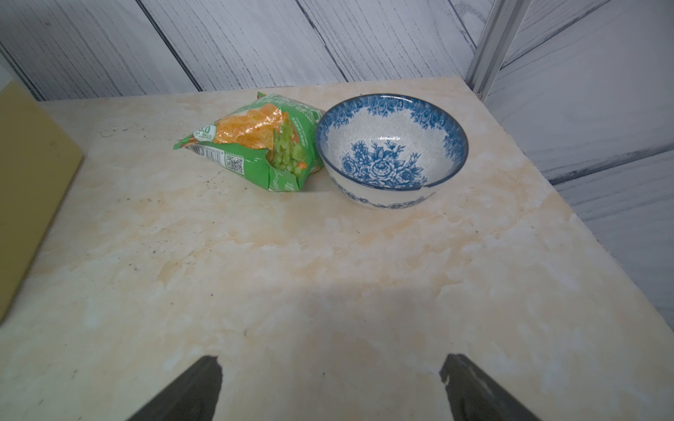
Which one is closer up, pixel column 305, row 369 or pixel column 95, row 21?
pixel column 305, row 369
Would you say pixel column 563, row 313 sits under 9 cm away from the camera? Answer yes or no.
no
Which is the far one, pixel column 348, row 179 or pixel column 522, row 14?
pixel column 522, row 14
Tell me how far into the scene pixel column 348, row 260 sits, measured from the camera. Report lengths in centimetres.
18.5 cm
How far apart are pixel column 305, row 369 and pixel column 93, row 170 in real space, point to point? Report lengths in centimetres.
29.1 cm
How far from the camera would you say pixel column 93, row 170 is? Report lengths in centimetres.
24.8 cm
